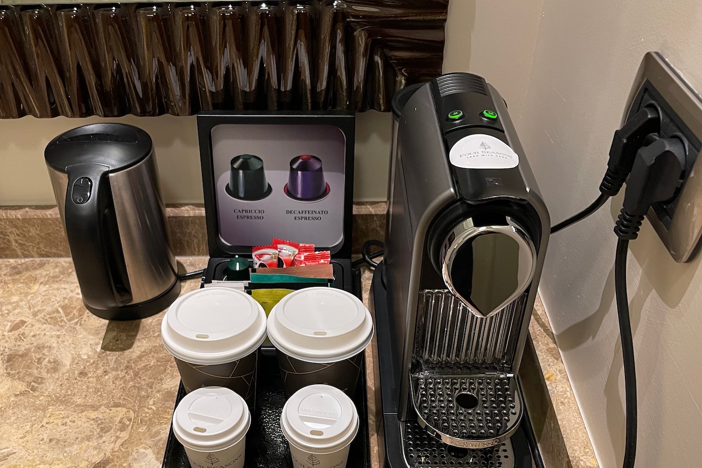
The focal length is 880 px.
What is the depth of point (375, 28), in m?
0.86
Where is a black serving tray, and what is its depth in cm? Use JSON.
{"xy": [276, 462], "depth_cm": 81.0}
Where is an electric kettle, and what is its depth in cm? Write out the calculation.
Position in the image: (113, 220)
Opposite edges: (88, 124), (139, 317)
Span in pixels = sqrt((139 - 88)^2 + (317 - 124)^2) = 200 px
Real span: about 20.0 cm
Depth = focal length * real span / span in pixels = 880 * 20.0 / 200 = 88.0 cm
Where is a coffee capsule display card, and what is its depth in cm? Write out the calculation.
Position in the image: (277, 180)
Opposite edges: (203, 172), (350, 187)
Span in pixels = sqrt((350 - 203)^2 + (187 - 172)^2) = 148 px
Real span: about 16.1 cm
Depth = focal length * real span / span in pixels = 880 * 16.1 / 148 = 95.7 cm
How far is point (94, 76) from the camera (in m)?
0.90
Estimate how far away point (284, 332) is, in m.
0.76
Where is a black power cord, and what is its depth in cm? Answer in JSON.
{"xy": [638, 199], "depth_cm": 62.0}
